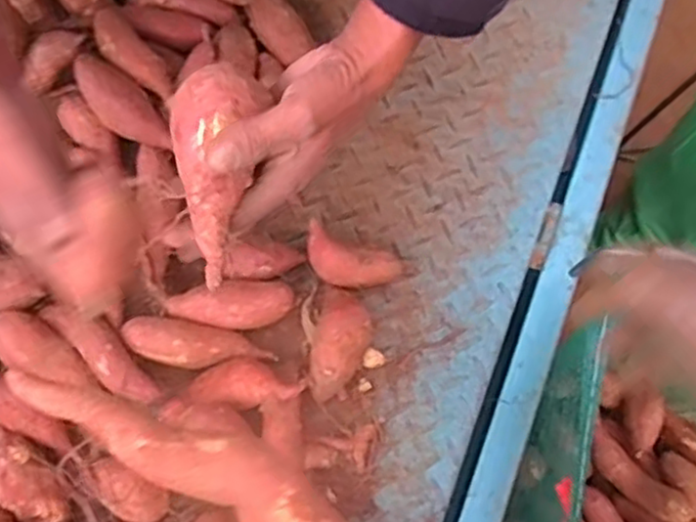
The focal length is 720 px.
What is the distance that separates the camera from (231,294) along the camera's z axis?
0.649 metres

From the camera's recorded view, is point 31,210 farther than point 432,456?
No

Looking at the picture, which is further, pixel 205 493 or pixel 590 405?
pixel 590 405

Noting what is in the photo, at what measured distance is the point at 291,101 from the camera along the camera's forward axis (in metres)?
0.451

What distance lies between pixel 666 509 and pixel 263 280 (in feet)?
1.785

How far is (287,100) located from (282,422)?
300mm

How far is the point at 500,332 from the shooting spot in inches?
27.34

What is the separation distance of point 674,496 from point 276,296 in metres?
0.523

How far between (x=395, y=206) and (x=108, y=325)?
0.984 ft

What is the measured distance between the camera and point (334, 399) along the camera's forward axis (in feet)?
2.190

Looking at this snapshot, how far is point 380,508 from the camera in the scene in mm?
639

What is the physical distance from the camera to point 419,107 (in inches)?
30.53

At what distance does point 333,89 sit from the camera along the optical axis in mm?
462

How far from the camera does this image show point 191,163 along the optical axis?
0.462m

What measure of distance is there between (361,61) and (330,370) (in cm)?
28.7

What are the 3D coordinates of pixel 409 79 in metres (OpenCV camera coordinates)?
(0.066, -0.197, 0.784)

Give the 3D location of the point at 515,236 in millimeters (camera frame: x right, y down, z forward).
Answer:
(171, -25, 736)

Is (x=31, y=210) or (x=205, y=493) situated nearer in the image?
(x=205, y=493)

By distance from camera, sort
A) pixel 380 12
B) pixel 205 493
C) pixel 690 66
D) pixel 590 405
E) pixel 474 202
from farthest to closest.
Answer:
pixel 690 66, pixel 474 202, pixel 590 405, pixel 380 12, pixel 205 493

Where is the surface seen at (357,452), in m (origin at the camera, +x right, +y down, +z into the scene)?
(0.008, 0.171, 0.646)

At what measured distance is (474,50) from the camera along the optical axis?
0.806 m

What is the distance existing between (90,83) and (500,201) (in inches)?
16.59

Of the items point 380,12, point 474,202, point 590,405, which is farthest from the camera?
point 474,202
